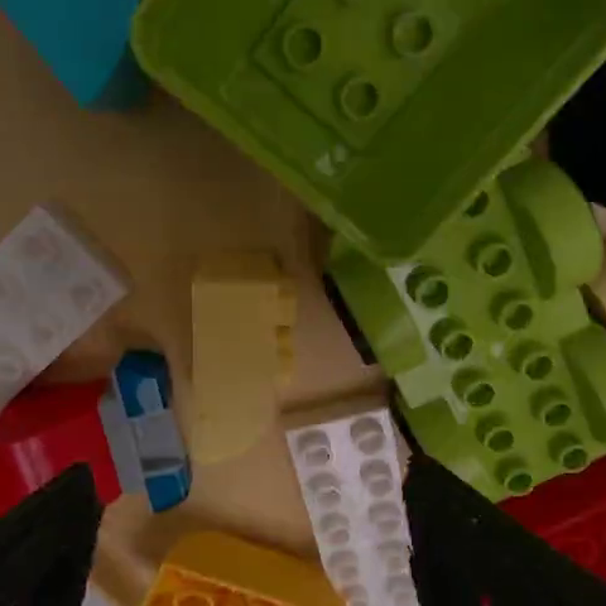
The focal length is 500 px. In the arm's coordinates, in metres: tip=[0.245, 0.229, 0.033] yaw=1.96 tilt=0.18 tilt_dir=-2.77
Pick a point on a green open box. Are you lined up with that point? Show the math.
Green open box: pixel (355, 115)
Going straight down, the gripper lands at: (252, 415)
Gap right in the picture ≈ 0.023 m
Gap up in the picture ≈ 0.069 m
Picture right, in the arm's axes = (cos(yaw), sin(yaw)) = (cos(1.96), sin(1.96)) = (-0.379, 0.925)
Picture up, in the arm's axes = (-sin(yaw), cos(yaw)) = (-0.925, -0.379)
Move = gap right × picture right + gap up × picture up = 0.023 × (-0.379, 0.925) + 0.069 × (-0.925, -0.379) = (-0.073, -0.005) m
New position = tip + move = (0.245, 0.229) + (-0.073, -0.005) = (0.172, 0.224) m
Length of the move = √((-0.073)² + (-0.005)²) = 0.073 m
Lined up (within 0.02 m)? 0.073 ≥ 0.02, so no
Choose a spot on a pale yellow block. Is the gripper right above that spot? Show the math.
Pale yellow block: pixel (232, 361)
Going straight down, the gripper lands at: (252, 415)
Gap right in the picture ≈ -0.005 m
Gap up in the picture ≈ 0.015 m
Picture right, in the arm's axes = (cos(yaw), sin(yaw)) = (cos(1.96), sin(1.96)) = (-0.379, 0.925)
Picture up, in the arm's axes = (-sin(yaw), cos(yaw)) = (-0.925, -0.379)
Move = gap right × picture right + gap up × picture up = -0.005 × (-0.379, 0.925) + 0.015 × (-0.925, -0.379) = (-0.012, -0.010) m
New position = tip + move = (0.245, 0.229) + (-0.012, -0.010) = (0.233, 0.219) m
Length of the move = √((-0.012)² + (-0.010)²) = 0.016 m
Lined up (within 0.02 m)? 0.016 < 0.02, so yes
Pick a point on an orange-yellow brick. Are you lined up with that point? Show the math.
Orange-yellow brick: pixel (215, 583)
Going straight down, the gripper lands at: (252, 415)
Gap right in the picture ≈ -0.012 m
Gap up in the picture ≈ -0.066 m
Picture right, in the arm's axes = (cos(yaw), sin(yaw)) = (cos(1.96), sin(1.96)) = (-0.379, 0.925)
Picture up, in the arm's axes = (-sin(yaw), cos(yaw)) = (-0.925, -0.379)
Move = gap right × picture right + gap up × picture up = -0.012 × (-0.379, 0.925) + (-0.066) × (-0.925, -0.379) = (0.066, 0.014) m
New position = tip + move = (0.245, 0.229) + (0.066, 0.014) = (0.311, 0.243) m
Length of the move = √(0.066² + 0.014²) = 0.067 m
Lined up (within 0.02 m)? 0.067 ≥ 0.02, so no
